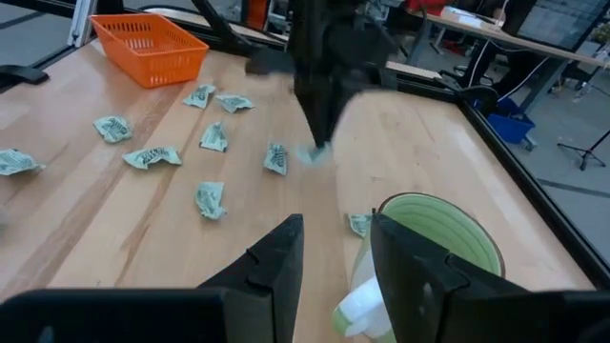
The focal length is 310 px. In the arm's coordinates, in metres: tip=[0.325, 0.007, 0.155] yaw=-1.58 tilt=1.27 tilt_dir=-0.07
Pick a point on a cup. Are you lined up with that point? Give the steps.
Cup: pixel (424, 213)
Going straight down, the gripper lands: below the picture
Gap right in the picture ~ 0.099 m
Gap up in the picture ~ 0.097 m
Picture right, in the arm's axes = (cos(yaw), sin(yaw)) = (cos(-1.58), sin(-1.58)) = (-0.009, -1.000)
Picture up, in the arm's axes = (-sin(yaw), cos(yaw)) = (1.000, -0.009)
Move = gap right * picture right + gap up * picture up = 0.099 * (-0.009, -1.000) + 0.097 * (1.000, -0.009) = (0.096, -0.100) m
Target = tip + move = (0.325, 0.007) + (0.096, -0.100) = (0.421, -0.093) m
Length of the move = sqrt(0.096**2 + (-0.100)**2) = 0.139 m
Lined up (within 0.02 m)? 0.139 >= 0.02, so no
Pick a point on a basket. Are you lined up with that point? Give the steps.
Basket: pixel (164, 55)
Going straight down, the gripper lands: below the picture
Gap right in the picture ~ -0.197 m
Gap up in the picture ~ 0.365 m
Picture right, in the arm's axes = (cos(yaw), sin(yaw)) = (cos(-1.58), sin(-1.58)) = (-0.009, -1.000)
Picture up, in the arm's axes = (-sin(yaw), cos(yaw)) = (1.000, -0.009)
Move = gap right * picture right + gap up * picture up = -0.197 * (-0.009, -1.000) + 0.365 * (1.000, -0.009) = (0.367, 0.194) m
Target = tip + move = (0.325, 0.007) + (0.367, 0.194) = (0.692, 0.201) m
Length of the move = sqrt(0.367**2 + 0.194**2) = 0.415 m
Lined up (within 0.02 m)? 0.415 >= 0.02, so no
